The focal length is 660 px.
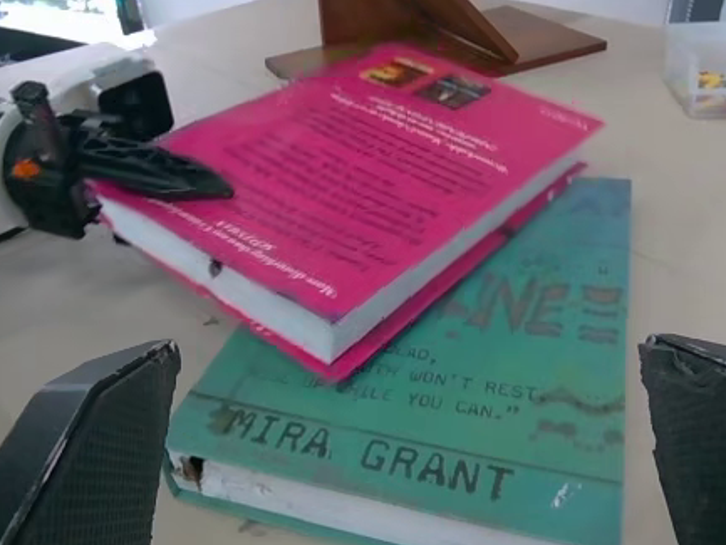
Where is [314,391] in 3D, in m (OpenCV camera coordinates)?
(-0.019, 0.047, 0.256)

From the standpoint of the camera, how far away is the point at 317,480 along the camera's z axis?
224 millimetres

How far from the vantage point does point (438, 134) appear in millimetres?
353

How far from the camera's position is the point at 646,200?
0.407 m

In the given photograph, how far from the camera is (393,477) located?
222 millimetres

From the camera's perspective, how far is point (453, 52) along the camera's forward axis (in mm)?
626

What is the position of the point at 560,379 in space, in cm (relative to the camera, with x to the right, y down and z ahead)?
(7.6, 4.2, 25.3)

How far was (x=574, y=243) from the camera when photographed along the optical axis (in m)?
0.324

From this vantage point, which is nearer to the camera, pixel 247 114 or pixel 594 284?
pixel 594 284

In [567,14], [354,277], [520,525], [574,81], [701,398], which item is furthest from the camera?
[567,14]

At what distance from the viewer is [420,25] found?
697 mm

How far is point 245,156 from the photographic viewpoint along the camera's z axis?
1.086 feet

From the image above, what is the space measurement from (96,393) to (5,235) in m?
0.401

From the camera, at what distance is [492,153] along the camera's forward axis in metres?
0.340

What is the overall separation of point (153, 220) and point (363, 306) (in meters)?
0.107

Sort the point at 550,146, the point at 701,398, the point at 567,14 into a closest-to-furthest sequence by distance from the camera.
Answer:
the point at 701,398, the point at 550,146, the point at 567,14

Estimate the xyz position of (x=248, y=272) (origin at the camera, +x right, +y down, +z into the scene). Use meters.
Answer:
(-0.046, 0.000, 0.262)

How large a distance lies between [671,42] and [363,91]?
29.5 centimetres

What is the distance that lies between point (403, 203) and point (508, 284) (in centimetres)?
6.1

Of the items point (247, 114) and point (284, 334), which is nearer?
point (284, 334)

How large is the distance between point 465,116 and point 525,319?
139 mm

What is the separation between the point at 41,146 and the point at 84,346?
0.101m

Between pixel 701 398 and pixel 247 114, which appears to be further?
pixel 247 114
